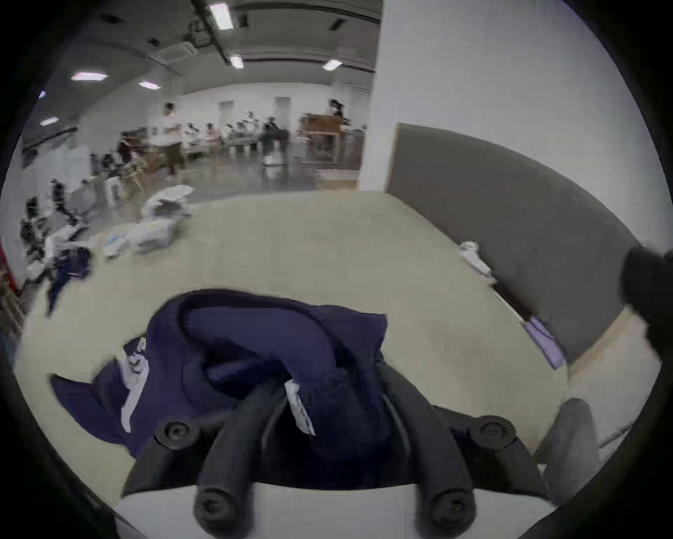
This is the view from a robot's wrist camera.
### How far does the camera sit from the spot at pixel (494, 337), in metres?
About 0.321m.

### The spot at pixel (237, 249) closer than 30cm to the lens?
no

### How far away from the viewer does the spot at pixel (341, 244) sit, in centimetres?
Depth: 51.6cm.

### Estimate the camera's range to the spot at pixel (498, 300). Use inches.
That's 16.2in.

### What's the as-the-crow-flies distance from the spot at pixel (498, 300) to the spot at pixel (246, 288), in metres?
Around 0.607m, point to point.

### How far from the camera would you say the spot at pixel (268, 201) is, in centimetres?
71.0cm or so.

